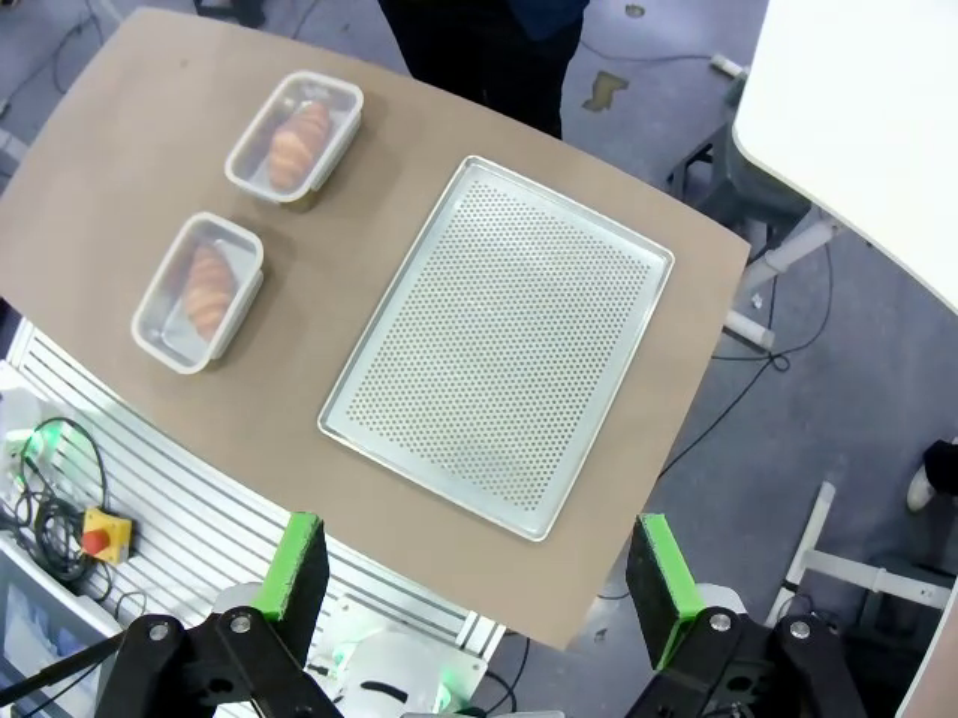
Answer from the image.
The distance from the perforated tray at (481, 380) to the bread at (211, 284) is fifteen inches.
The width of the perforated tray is twelve inches.
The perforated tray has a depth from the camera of twenty-six inches.
